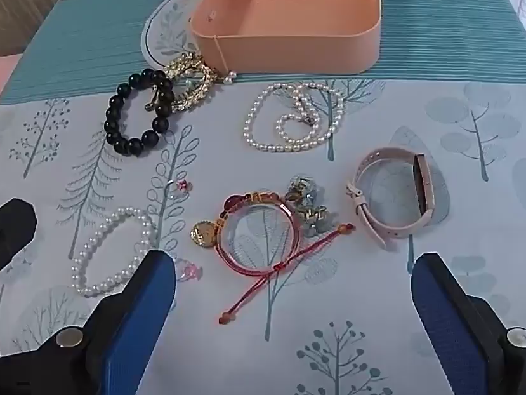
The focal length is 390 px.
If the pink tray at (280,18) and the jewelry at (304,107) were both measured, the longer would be the pink tray.
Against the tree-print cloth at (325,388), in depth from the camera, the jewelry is farther.
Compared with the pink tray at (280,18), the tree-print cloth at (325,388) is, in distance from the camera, closer.
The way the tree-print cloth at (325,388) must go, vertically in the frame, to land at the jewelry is up.
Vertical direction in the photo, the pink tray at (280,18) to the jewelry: down.
